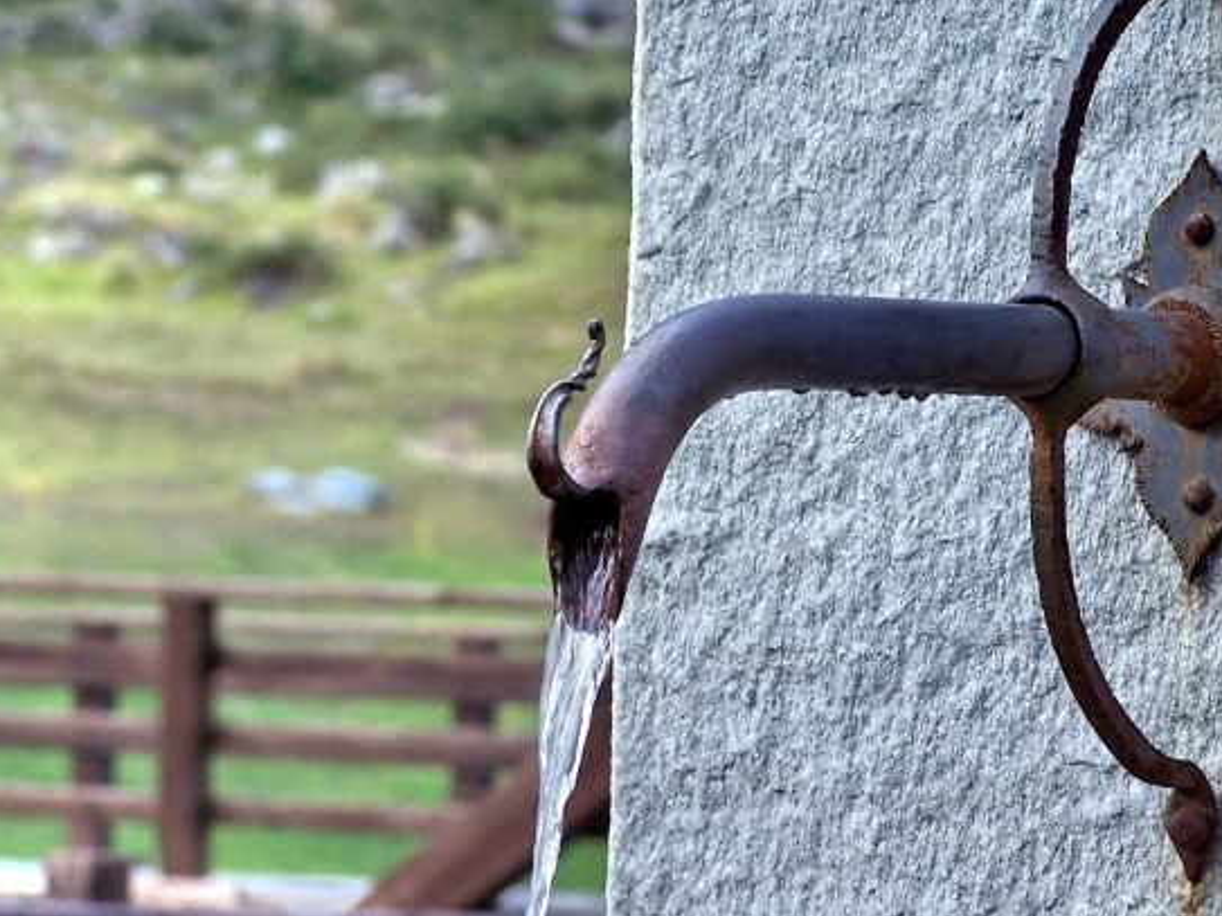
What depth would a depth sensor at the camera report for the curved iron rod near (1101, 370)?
Approximately 4.2 feet
